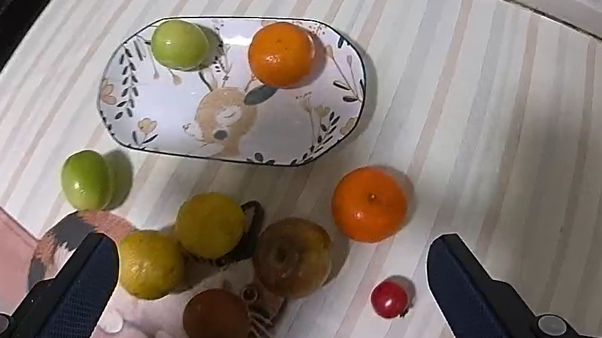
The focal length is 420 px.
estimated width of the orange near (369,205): 2.3 inches
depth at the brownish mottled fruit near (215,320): 11.4 inches
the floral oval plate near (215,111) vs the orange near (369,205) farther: The floral oval plate
